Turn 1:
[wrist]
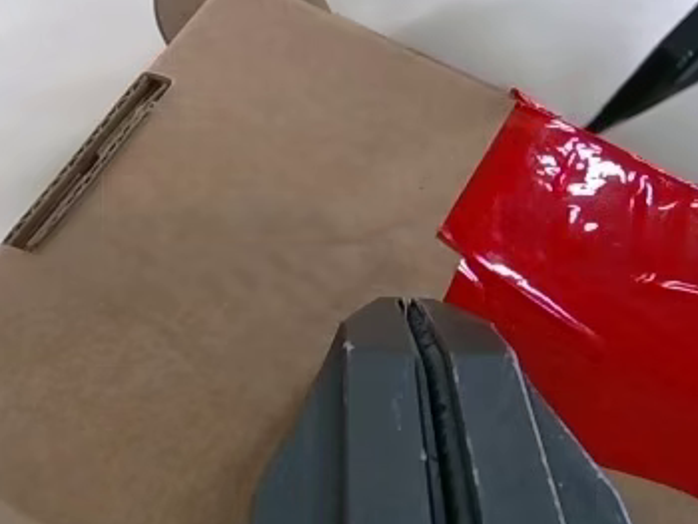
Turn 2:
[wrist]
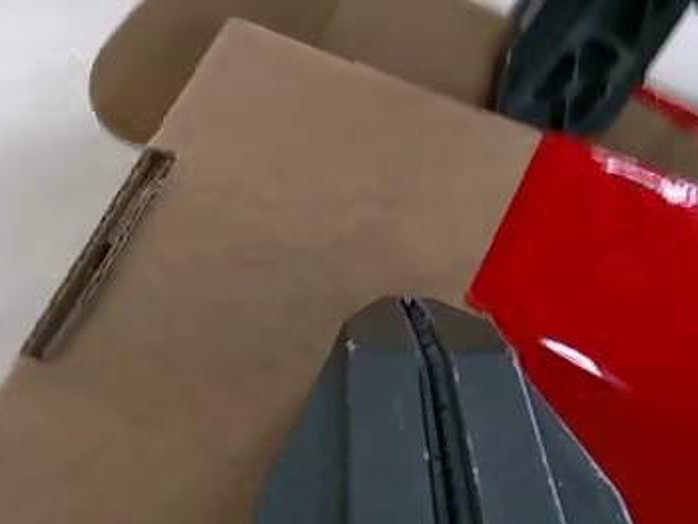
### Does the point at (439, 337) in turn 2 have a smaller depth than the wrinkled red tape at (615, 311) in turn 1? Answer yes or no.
yes

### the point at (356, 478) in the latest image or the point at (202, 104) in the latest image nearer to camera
the point at (356, 478) in the latest image

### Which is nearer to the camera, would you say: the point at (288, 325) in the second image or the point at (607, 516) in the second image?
the point at (607, 516) in the second image

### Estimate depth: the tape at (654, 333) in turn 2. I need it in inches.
4.2 in

